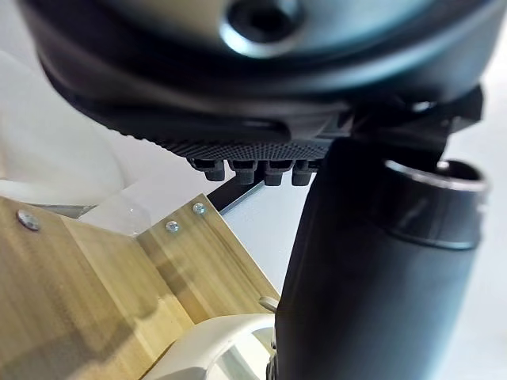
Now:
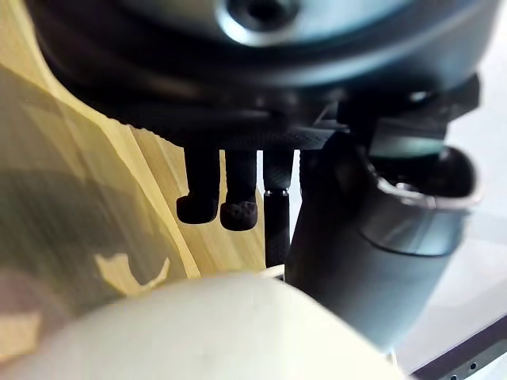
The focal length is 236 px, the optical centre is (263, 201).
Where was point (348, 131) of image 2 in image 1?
on the gripper
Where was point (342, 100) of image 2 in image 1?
on the gripper
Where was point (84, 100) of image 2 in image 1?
on the gripper
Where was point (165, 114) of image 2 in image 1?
on the gripper
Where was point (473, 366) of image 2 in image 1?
out of view
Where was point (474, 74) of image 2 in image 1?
on the gripper
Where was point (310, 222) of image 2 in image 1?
on the gripper
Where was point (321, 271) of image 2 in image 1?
on the gripper
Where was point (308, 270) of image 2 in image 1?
on the gripper
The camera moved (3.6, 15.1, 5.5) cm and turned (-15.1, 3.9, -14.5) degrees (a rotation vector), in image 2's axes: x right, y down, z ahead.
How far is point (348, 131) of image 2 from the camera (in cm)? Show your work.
Match in image 1: it moves with the camera, so can't triangulate
Estimated depth: about 5.5 cm
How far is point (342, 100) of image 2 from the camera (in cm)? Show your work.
Match in image 1: it moves with the camera, so can't triangulate
Estimated depth: about 5.0 cm
